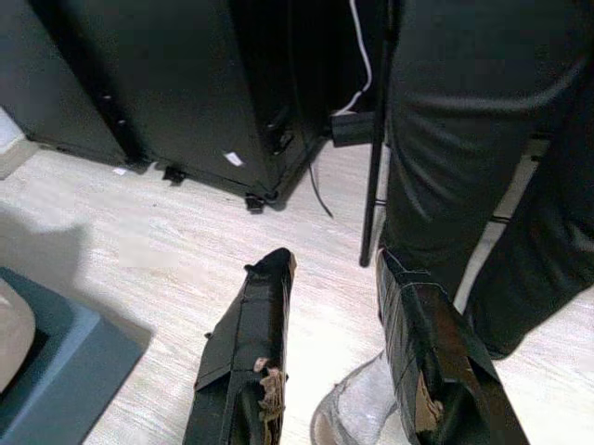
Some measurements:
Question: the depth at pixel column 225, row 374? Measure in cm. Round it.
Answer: Pixel column 225, row 374 appears at a camera distance of 6 centimetres.

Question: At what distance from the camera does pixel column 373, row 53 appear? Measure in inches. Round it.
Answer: Measured from the camera, pixel column 373, row 53 is 37 inches away.

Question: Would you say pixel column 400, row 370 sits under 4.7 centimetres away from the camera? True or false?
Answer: false

